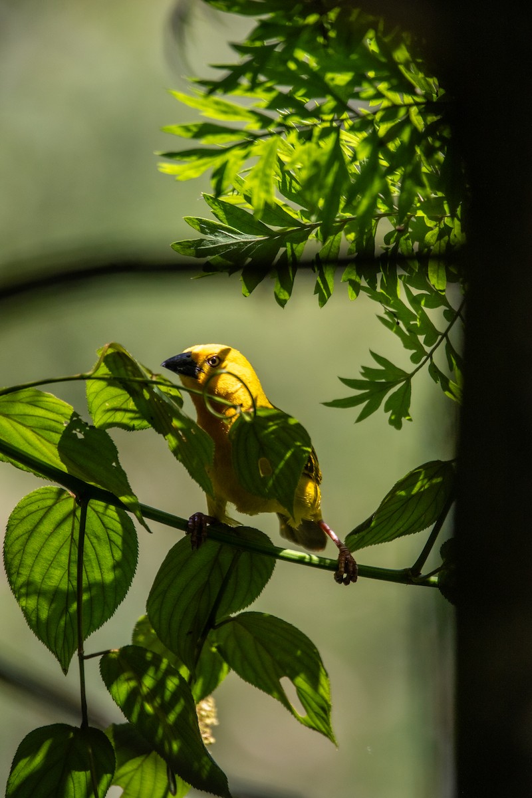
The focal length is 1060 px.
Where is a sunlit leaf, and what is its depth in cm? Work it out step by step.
Location: (58, 565)
Edges: (64, 491), (66, 670)
Size in the image = sqrt((66 - 64)^2 + (670 - 491)^2) = 179 px
Actual size ≈ 8.7 cm
Depth = focal length * actual size / size in the image = 1060 * 8.7 / 179 = 51.5 cm
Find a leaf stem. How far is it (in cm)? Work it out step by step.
Location: (80, 607)
Edges: (80, 499), (83, 727)
Size in the image = sqrt((83 - 80)^2 + (727 - 499)^2) = 228 px
Actual size ≈ 10.6 cm
Depth = focal length * actual size / size in the image = 1060 * 10.6 / 228 = 49.3 cm
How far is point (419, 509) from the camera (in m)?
0.534
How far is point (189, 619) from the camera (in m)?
0.529
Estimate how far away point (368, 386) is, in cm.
56.4
